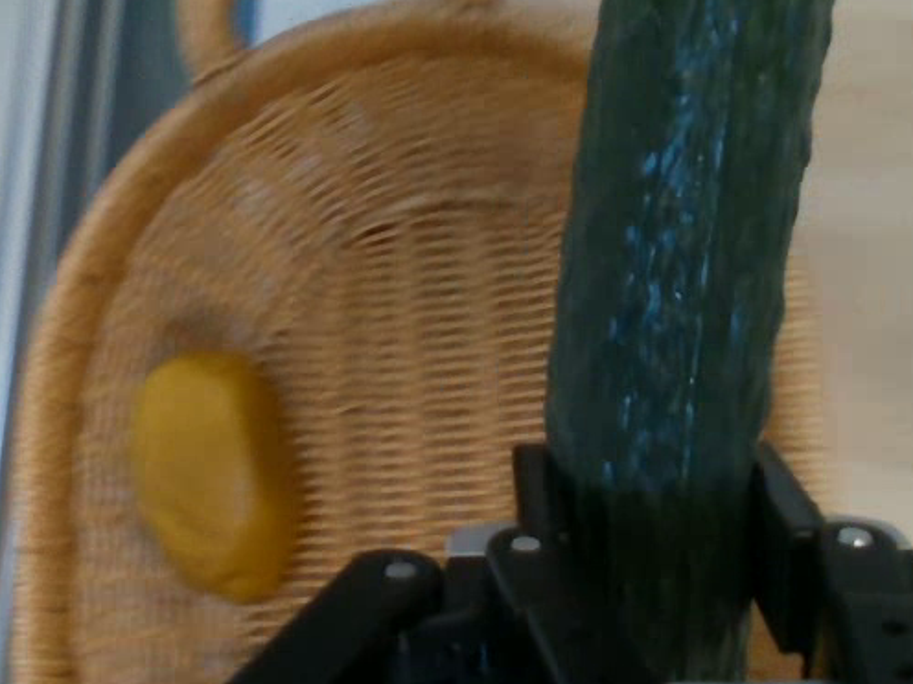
<question>which is deeper the wicker basket or the long cucumber
Answer in JSON.</question>
<answer>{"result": "wicker basket"}</answer>
<question>What distance is the yellow potato from the camera at? I need it in millimetres. Answer in JSON.</question>
<answer>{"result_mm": 378}</answer>
<question>Tell me if the yellow potato is wider than 30 mm. Answer in JSON.</question>
<answer>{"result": true}</answer>
